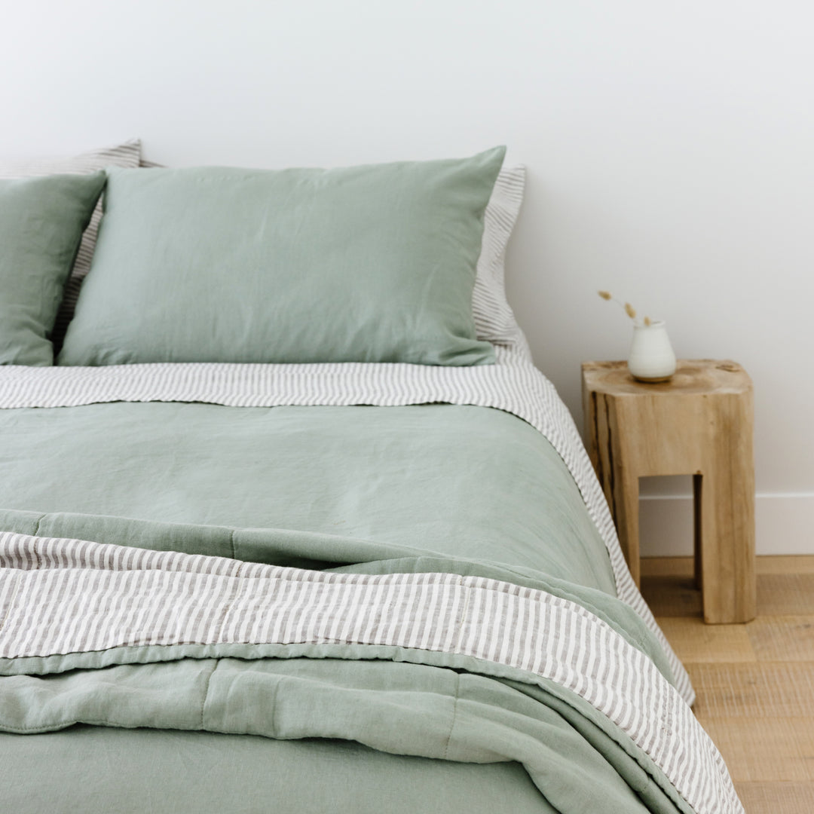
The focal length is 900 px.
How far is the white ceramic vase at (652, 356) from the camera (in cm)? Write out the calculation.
Edges: (653, 322), (653, 382)
Real span ≈ 12.6 cm
Apparent span = 382 - 322 = 60 px
Depth = focal length · real span / apparent span = 900 · 12.6 / 60 = 189.0 cm
